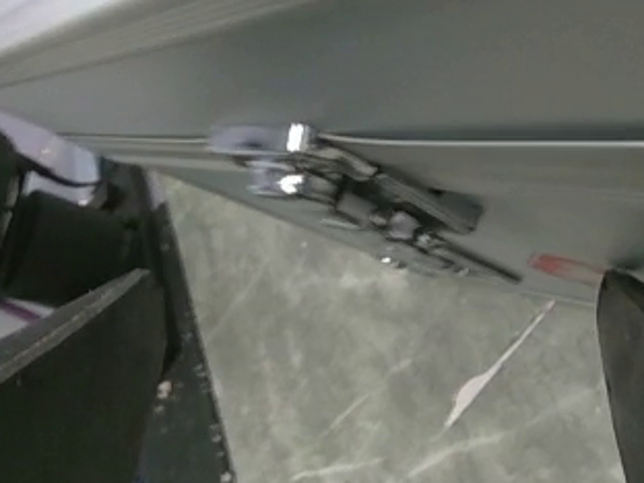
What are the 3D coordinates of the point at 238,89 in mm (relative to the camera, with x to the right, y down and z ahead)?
(-12, -23, 123)

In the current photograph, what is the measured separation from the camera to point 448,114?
10.0 cm

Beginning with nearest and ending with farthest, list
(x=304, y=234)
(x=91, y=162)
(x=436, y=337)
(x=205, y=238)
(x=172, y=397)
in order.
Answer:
(x=436, y=337)
(x=304, y=234)
(x=172, y=397)
(x=205, y=238)
(x=91, y=162)

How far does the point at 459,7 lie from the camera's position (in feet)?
0.23

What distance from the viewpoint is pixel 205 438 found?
0.37 meters

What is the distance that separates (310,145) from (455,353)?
0.484 ft

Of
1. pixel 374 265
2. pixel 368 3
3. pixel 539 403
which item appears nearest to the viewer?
pixel 368 3

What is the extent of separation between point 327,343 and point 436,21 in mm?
249

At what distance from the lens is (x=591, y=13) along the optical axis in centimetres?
6.5

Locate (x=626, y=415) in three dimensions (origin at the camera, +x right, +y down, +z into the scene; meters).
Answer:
(0.048, 0.028, 0.127)

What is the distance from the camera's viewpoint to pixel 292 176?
13.2 centimetres

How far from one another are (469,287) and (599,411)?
66mm

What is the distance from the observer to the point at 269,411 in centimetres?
33.6

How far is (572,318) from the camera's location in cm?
22.3

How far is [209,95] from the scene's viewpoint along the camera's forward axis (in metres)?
0.13

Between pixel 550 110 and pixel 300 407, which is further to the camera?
pixel 300 407

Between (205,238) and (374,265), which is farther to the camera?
(205,238)

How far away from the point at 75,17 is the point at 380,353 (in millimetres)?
191

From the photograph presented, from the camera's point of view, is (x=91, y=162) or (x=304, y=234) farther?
(x=91, y=162)

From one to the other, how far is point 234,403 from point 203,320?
0.06 m

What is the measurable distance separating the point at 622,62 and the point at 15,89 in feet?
0.48

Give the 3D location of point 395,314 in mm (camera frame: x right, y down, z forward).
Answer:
(26, 26, 288)

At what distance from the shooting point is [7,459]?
9.7 centimetres
